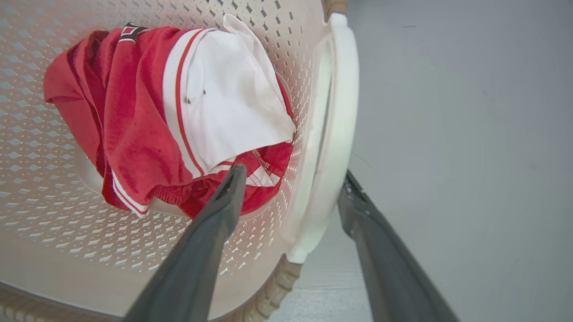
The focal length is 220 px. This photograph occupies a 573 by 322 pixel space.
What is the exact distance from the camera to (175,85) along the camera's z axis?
0.648 ft

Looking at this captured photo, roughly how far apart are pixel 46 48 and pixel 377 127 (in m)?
0.395

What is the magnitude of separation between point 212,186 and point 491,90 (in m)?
0.408

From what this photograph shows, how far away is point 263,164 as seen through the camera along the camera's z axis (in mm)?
236

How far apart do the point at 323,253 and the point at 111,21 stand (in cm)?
35.3

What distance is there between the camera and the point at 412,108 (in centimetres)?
31.3

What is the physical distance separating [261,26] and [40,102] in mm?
245

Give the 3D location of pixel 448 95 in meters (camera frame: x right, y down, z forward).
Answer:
(0.238, -0.094, 0.313)

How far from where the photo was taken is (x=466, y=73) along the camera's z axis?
31.2 cm

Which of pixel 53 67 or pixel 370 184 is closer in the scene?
pixel 53 67

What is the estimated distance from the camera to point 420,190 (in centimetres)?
30.3

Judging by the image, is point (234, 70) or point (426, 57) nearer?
point (234, 70)

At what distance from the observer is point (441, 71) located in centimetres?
31.4

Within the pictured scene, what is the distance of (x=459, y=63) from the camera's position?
1.025ft

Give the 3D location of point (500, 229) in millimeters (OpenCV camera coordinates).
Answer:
(303, 98, 294)

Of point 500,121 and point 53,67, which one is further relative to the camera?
point 500,121

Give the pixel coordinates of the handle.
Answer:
(344,112)

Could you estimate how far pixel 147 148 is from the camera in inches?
7.29
